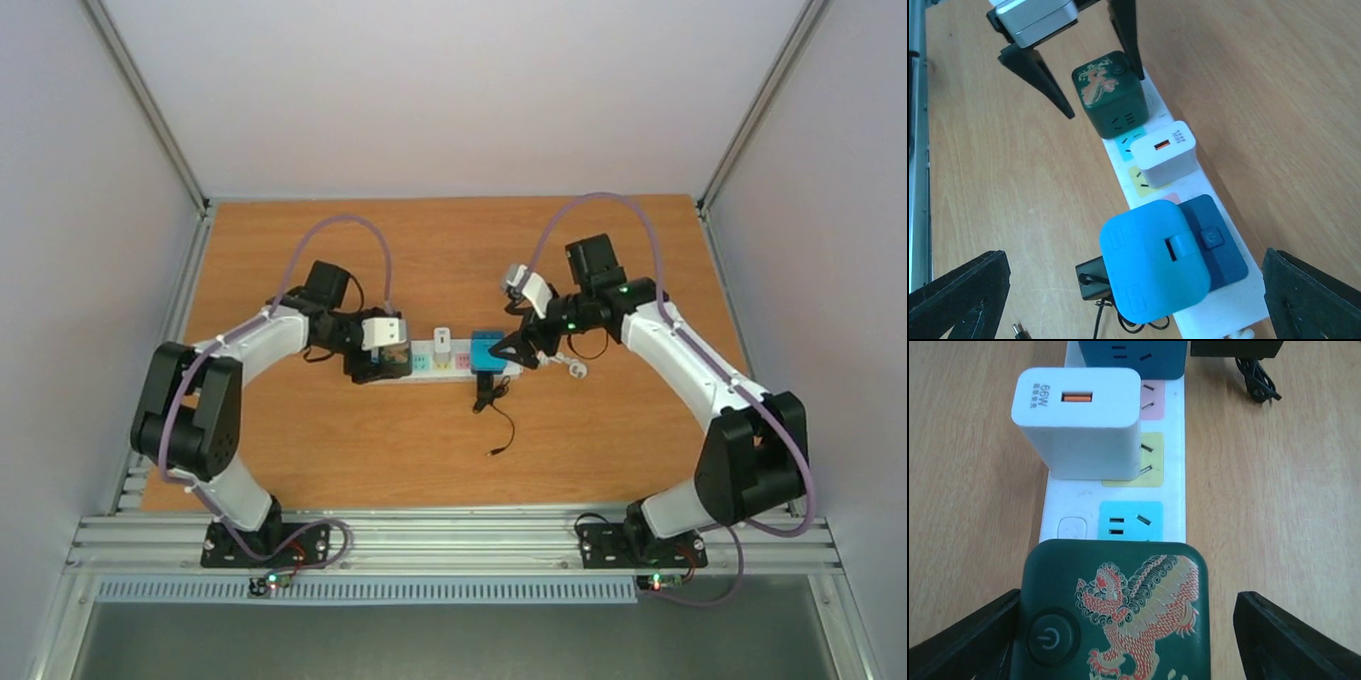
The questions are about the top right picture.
(1) how much further does the gripper need to advance to be level with the black adapter @ (1089, 274)
In millimeters, please. Answer in JSON.
Solution: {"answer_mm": 72}
(2) In the wrist camera image, what side-to-side and up-down translation aligns the tool tip with the black adapter @ (1089, 274)? In millimeters, please. Answer in JSON. Use signs: + is right and up.
Solution: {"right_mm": -32, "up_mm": -81}
(3) The dark blue cube @ (1220, 247): nearer than 230 mm to the end effector's fingertips? Answer in JSON.
Solution: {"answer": true}
(4) how much left or right till im lined up with the light blue plug @ (1153, 265)
In millimeters, please. Answer in JSON. Use signs: + is right.
Solution: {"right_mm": 11}
(5) What is the forward (approach-axis) distance from the jaw tips to the light blue plug @ (1153, 265)? In millimeters, please. Answer in JSON.
Solution: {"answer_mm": 49}
